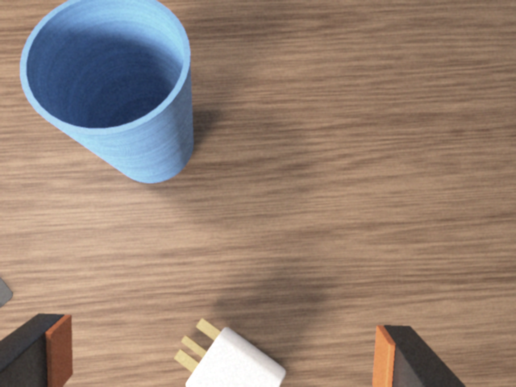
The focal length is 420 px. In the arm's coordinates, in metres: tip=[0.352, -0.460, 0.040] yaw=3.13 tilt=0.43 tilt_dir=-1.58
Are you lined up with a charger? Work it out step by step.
Charger: pixel (228, 361)
Where the gripper would land: (234, 341)
Gap right in the picture ≈ -0.003 m
Gap up in the picture ≈ -0.010 m
Picture right, in the arm's axes = (cos(yaw), sin(yaw)) = (cos(3.13), sin(3.13)) = (-1.000, 0.012)
Picture up, in the arm's axes = (-sin(yaw), cos(yaw)) = (-0.012, -1.000)
Move = gap right × picture right + gap up × picture up = -0.003 × (-1.000, 0.012) + (-0.010) × (-0.012, -1.000) = (0.003, 0.010) m
Target = tip + move = (0.352, -0.460) + (0.003, 0.010) = (0.355, -0.450) m
Length of the move = √(0.003² + 0.010²) = 0.010 m
Lined up (within 0.02 m)? 0.010 < 0.02, so yes
